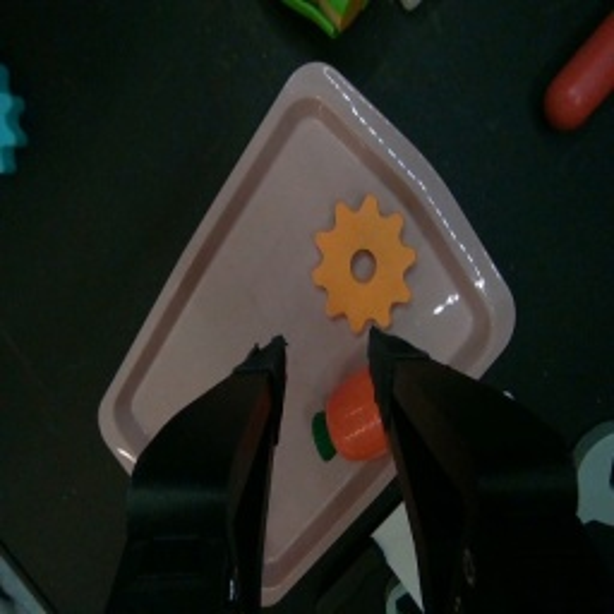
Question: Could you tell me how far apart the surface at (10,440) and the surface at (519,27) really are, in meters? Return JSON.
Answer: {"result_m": 0.355}

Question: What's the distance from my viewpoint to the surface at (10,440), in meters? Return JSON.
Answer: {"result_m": 0.254}

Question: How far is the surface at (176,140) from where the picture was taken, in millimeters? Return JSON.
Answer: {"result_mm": 205}

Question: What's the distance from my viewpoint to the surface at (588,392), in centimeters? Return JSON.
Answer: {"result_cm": 19.9}

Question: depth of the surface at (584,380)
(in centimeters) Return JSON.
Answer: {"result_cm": 19.9}

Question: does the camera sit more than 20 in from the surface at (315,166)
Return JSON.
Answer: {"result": false}

